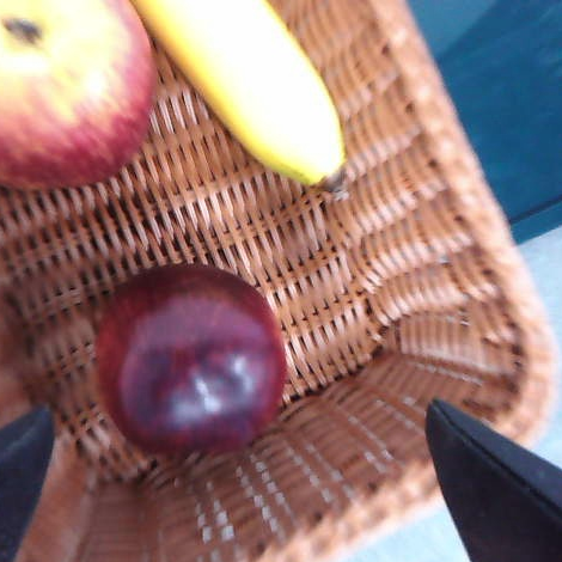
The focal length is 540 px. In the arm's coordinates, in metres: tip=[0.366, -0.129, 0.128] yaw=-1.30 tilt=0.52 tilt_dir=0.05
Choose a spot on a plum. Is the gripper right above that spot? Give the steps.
Plum: pixel (191, 358)
Where the gripper would land: (232, 408)
Offset right in the image ≈ -0.012 m
Offset up in the image ≈ 0.015 m
Image right, in the arm's axes = (cos(yaw), sin(yaw)) = (cos(-1.30), sin(-1.30)) = (0.267, -0.964)
Image up, in the arm's axes = (-sin(yaw), cos(yaw)) = (0.964, 0.267)
Move = offset right · image right + offset up · image up = -0.012 · (0.267, -0.964) + 0.015 · (0.964, 0.267) = (0.011, 0.016) m
Target = tip + move = (0.366, -0.129) + (0.011, 0.016) = (0.377, -0.113) m
Length of the move = √(0.011² + 0.016²) = 0.019 m
Lined up (within 0.02 m)? 0.019 < 0.02, so yes
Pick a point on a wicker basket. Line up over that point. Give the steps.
Wicker basket: pixel (414, 300)
Where the gripper would land: (232, 408)
Offset right in the image ≈ 0.073 m
Offset up in the image ≈ 0.037 m
Image right, in the arm's axes = (cos(yaw), sin(yaw)) = (cos(-1.30), sin(-1.30)) = (0.267, -0.964)
Image up, in the arm's axes = (-sin(yaw), cos(yaw)) = (0.964, 0.267)
Move = offset right · image right + offset up · image up = 0.073 · (0.267, -0.964) + 0.037 · (0.964, 0.267) = (0.055, -0.060) m
Target = tip + move = (0.366, -0.129) + (0.055, -0.060) = (0.421, -0.189) m
Length of the move = √(0.055² + (-0.060)²) = 0.081 m
Lined up already (within 0.02 m)? 0.081 ≥ 0.02, so no
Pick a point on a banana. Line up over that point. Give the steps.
Banana: pixel (252, 83)
Where the gripper would land: (232, 408)
Offset right in the image ≈ 0.009 m
Offset up in the image ≈ 0.107 m
Image right, in the arm's axes = (cos(yaw), sin(yaw)) = (cos(-1.30), sin(-1.30)) = (0.267, -0.964)
Image up, in the arm's axes = (-sin(yaw), cos(yaw)) = (0.964, 0.267)
Move = offset right · image right + offset up · image up = 0.009 · (0.267, -0.964) + 0.107 · (0.964, 0.267) = (0.106, 0.020) m
Target = tip + move = (0.366, -0.129) + (0.106, 0.020) = (0.472, -0.109) m
Length of the move = √(0.106² + 0.020²) = 0.108 m
Lined up already (within 0.02 m)? 0.108 ≥ 0.02, so no
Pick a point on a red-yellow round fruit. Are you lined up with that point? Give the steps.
Red-yellow round fruit: pixel (30, 90)
Where the gripper would land: (232, 408)
Offset right in the image ≈ -0.056 m
Offset up in the image ≈ 0.087 m
Image right, in the arm's axes = (cos(yaw), sin(yaw)) = (cos(-1.30), sin(-1.30)) = (0.267, -0.964)
Image up, in the arm's axes = (-sin(yaw), cos(yaw)) = (0.964, 0.267)
Move = offset right · image right + offset up · image up = -0.056 · (0.267, -0.964) + 0.087 · (0.964, 0.267) = (0.069, 0.077) m
Target = tip + move = (0.366, -0.129) + (0.069, 0.077) = (0.435, -0.052) m
Length of the move = √(0.069² + 0.077²) = 0.103 m
Lined up (within 0.02 m)? 0.103 ≥ 0.02, so no
